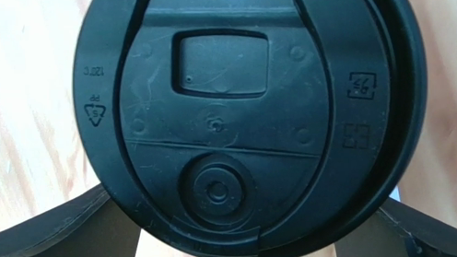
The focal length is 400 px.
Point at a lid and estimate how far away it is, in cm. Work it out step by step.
Pixel: (248, 82)
Opposite edges: (74, 91), (425, 84)
Apparent size = √((425 - 74)² + (91 - 84)²) = 351 px
True size ≈ 8.1 cm
Distance from the camera = focal length · true size / apparent size = 400 · 8.1 / 351 = 9.2 cm
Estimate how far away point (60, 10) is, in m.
0.207
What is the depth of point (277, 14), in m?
0.084
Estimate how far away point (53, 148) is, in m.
0.219
